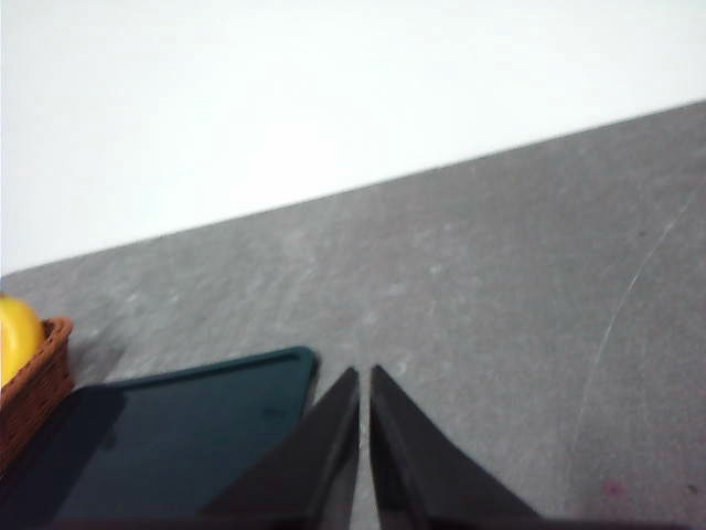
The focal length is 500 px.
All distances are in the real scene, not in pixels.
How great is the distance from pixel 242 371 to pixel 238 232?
31.6 cm

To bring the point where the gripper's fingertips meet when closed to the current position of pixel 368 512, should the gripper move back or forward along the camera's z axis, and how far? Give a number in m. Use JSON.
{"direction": "forward", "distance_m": 0.171}

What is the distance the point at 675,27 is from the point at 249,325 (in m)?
0.596

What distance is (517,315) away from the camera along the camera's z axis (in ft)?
1.299

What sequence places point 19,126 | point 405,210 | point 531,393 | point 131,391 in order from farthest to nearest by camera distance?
point 19,126
point 405,210
point 131,391
point 531,393

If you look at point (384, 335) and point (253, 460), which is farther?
point (384, 335)

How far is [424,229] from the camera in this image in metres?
0.560

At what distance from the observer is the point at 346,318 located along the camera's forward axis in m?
0.462

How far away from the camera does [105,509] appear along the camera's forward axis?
352 millimetres

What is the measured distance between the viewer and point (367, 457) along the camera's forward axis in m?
0.327

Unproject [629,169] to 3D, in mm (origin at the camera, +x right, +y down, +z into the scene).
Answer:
(286, -101, 536)

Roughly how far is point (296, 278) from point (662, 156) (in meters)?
0.418

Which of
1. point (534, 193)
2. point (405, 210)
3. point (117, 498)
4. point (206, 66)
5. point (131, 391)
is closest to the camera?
point (117, 498)

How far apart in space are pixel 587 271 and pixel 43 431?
0.501 meters

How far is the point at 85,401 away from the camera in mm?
474

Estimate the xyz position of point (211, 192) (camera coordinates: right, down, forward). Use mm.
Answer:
(-227, -107, 750)

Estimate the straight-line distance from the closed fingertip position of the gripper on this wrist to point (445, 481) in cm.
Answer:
5.1

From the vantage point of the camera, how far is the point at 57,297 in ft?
2.317

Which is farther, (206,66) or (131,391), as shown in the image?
(206,66)

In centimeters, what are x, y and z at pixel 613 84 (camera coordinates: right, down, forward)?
(31.4, -22.3, 62.3)

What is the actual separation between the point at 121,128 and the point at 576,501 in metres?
0.710

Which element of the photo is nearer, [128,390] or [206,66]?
[128,390]

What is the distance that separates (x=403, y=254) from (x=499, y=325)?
16.0 cm

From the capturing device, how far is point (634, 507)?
0.252 meters

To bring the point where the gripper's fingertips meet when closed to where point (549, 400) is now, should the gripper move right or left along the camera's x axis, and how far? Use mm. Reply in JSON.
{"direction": "right", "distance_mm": 120}

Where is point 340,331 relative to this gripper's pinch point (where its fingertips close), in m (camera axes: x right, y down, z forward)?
(-0.020, 0.032, 0.324)

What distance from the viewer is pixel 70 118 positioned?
27.83 inches
